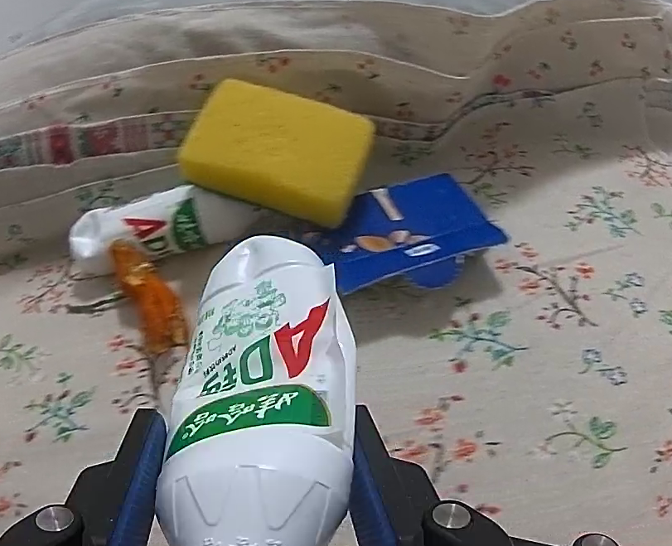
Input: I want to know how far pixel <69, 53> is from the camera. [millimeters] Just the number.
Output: 274
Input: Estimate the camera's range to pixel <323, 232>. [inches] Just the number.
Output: 10.0
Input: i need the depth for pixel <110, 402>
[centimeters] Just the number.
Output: 21.4
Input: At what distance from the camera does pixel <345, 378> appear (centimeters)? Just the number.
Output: 11.2
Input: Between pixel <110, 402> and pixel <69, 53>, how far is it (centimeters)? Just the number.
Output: 22.2
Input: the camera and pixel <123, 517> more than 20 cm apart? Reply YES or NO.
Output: NO
